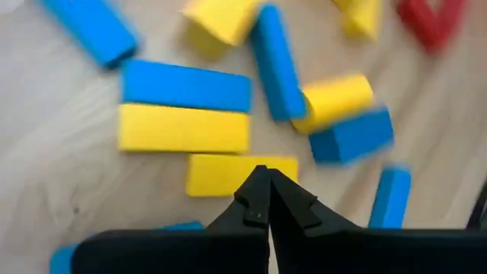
Q1. Does moving the yellow block at pixel (157, 128) a short way to the right in the image take it farther from the blue rectangular block at pixel (394, 183)?
A1. No

Q2. Suppose someone rolled the blue rectangular block at pixel (394, 183) directly at the yellow block at pixel (157, 128). Would it head toward the left or right of the photo?
A2. Left

Q3. If a function returns true when its first argument is farther from the camera, does `check(the blue rectangular block at pixel (394, 183), the yellow block at pixel (157, 128))` return true?
A3. Yes

